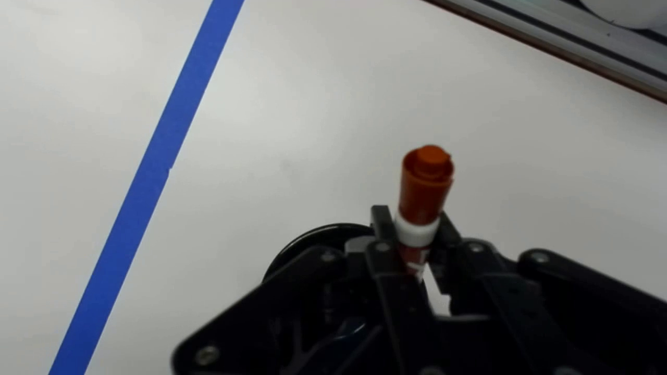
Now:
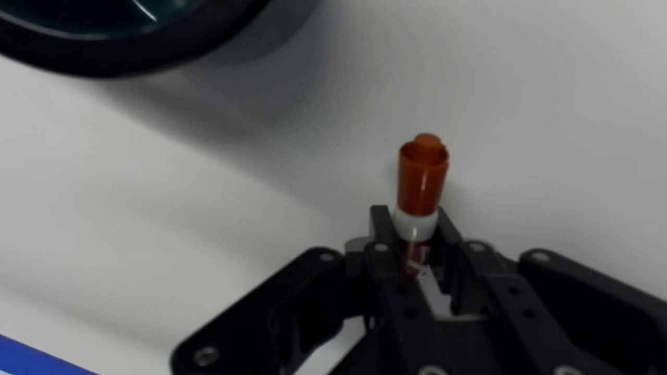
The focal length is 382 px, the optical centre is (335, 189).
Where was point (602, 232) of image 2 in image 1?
out of view
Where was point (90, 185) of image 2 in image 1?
out of view
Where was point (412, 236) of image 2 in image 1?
moved
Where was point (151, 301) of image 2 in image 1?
out of view
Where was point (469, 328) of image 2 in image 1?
on the gripper
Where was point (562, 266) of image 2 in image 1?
on the gripper
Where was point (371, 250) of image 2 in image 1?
on the gripper
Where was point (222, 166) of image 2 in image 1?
out of view
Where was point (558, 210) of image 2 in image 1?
out of view
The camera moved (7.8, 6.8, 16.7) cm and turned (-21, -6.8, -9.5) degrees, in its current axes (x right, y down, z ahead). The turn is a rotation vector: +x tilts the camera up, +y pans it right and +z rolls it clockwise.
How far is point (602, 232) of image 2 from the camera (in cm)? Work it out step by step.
In image 1: out of view, so can't triangulate
Depth by eye ≈ 18.5 cm
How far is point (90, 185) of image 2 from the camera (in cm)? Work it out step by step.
In image 1: out of view, so can't triangulate
Depth by eye ≈ 18.1 cm
